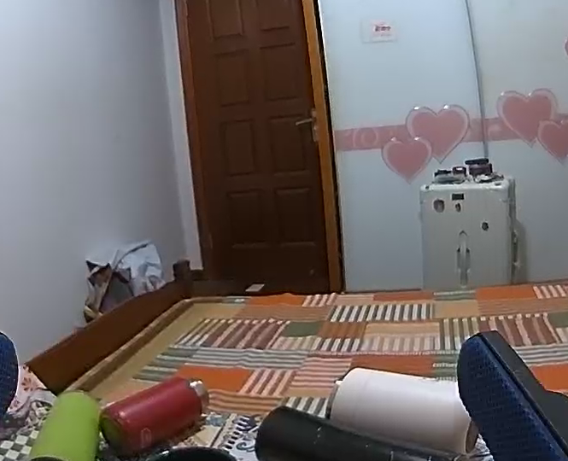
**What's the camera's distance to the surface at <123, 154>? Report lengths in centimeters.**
About 257 cm.

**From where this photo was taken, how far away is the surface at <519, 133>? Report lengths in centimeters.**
About 220 cm.

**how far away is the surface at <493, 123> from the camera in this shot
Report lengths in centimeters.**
About 222 cm.

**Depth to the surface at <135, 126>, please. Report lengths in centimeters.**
About 269 cm.

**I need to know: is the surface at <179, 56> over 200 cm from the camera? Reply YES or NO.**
YES.

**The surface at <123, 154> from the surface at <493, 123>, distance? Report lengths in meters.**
About 1.80 m.

